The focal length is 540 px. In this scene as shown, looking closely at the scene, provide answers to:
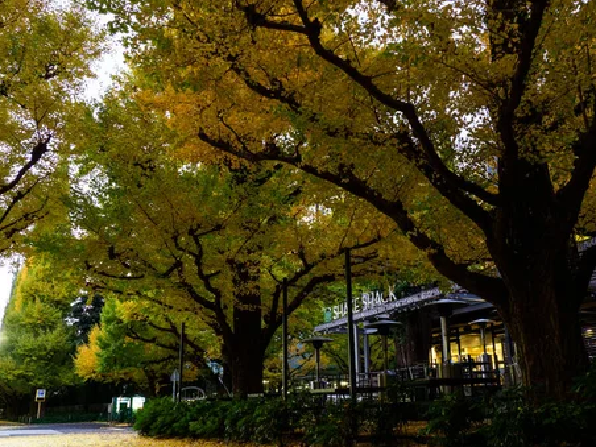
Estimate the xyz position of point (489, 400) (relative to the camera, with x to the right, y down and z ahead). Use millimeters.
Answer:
(2465, 2271, 6812)

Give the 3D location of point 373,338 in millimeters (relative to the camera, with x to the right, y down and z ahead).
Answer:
(4336, 6550, 30655)

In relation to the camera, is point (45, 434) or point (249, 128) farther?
point (45, 434)

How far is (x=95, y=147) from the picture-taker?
40.9ft

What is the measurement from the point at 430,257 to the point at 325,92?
286 centimetres

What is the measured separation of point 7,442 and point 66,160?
380 inches

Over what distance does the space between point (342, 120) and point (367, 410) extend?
4.62 meters

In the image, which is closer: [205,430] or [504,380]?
[205,430]

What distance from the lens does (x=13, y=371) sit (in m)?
39.6

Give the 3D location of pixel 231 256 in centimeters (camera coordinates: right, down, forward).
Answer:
(-156, 78, 1288)

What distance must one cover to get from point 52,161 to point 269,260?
5.75 m

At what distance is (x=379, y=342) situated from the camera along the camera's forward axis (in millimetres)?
29598

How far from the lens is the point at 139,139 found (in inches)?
496

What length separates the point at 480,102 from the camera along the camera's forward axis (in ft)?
24.6

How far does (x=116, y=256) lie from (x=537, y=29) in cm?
1047

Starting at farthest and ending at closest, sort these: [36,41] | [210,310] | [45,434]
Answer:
[45,434], [210,310], [36,41]

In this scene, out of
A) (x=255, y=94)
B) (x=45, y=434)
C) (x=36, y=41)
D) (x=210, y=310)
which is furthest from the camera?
(x=45, y=434)

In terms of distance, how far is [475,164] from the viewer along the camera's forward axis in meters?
8.69

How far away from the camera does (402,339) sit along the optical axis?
19.9 m

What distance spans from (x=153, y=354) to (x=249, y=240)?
62.5ft

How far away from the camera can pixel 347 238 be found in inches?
480

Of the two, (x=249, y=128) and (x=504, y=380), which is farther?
(x=504, y=380)

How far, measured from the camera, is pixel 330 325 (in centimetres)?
2299
